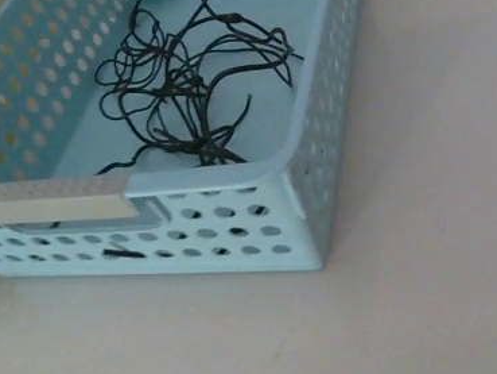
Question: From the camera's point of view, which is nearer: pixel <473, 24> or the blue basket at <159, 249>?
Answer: The blue basket at <159, 249>

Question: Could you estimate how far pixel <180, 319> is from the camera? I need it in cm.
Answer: Approximately 25.4 cm

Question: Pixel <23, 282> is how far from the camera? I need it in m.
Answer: Approximately 0.306 m

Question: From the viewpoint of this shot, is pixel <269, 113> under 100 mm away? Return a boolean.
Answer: False

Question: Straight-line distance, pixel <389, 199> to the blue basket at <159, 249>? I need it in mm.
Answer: Approximately 114 mm

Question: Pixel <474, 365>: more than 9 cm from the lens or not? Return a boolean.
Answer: True

